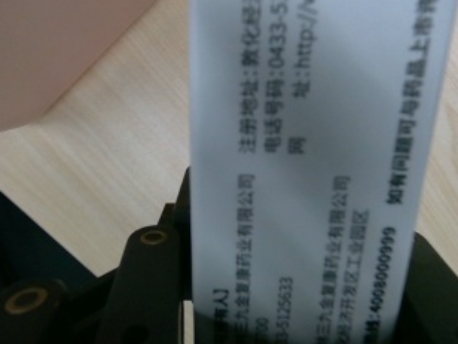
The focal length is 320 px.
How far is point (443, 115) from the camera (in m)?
0.20
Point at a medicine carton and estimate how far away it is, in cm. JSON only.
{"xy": [315, 136], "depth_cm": 5.2}
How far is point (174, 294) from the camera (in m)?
0.06
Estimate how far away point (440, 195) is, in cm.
21.6
